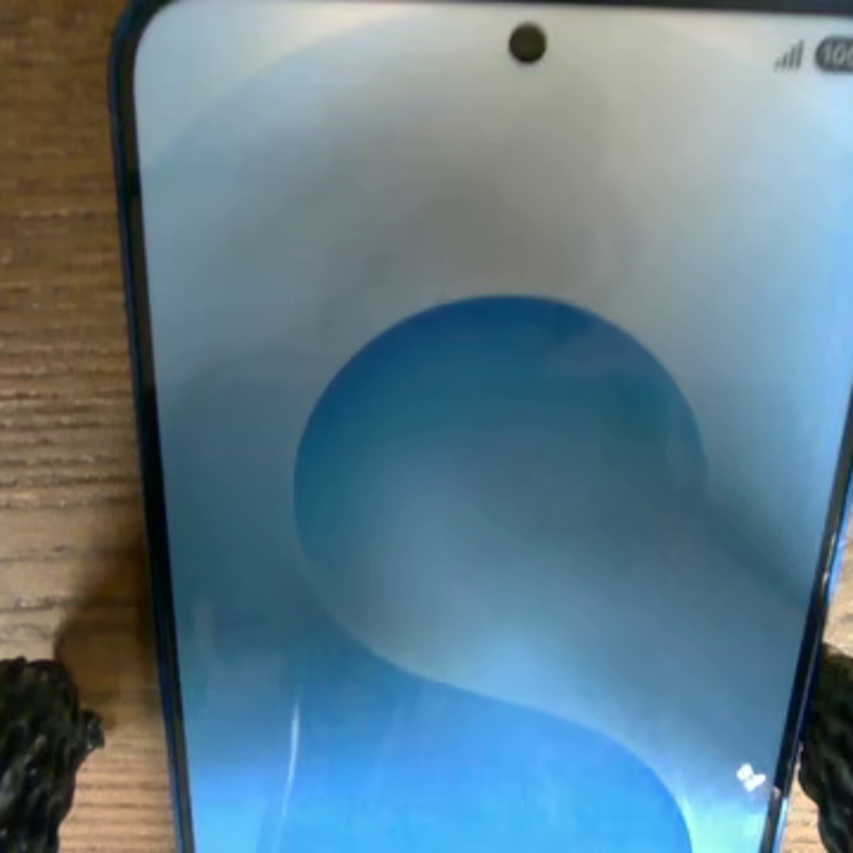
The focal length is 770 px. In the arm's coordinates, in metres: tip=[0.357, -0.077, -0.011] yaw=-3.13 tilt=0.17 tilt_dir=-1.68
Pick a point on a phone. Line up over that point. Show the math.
Phone: at (510, 221)
Spot straight below the gripper: (437, 701)
Gap right in the picture ≈ 0.007 m
Gap up in the picture ≈ 0.058 m
Picture right, in the arm's axes = (cos(yaw), sin(yaw)) = (cos(-3.13), sin(-3.13)) = (-1.000, -0.012)
Picture up, in the arm's axes = (-sin(yaw), cos(yaw)) = (0.012, -1.000)
Move = gap right × picture right + gap up × picture up = 0.007 × (-1.000, -0.012) + 0.058 × (0.012, -1.000) = (-0.006, -0.058) m
New position = tip + move = (0.357, -0.077) + (-0.006, -0.058) = (0.351, -0.135) m
Distance to move = √((-0.006)² + (-0.058)²) = 0.058 m
Already lined up (within 0.02 m)? 0.058 ≥ 0.02, so no
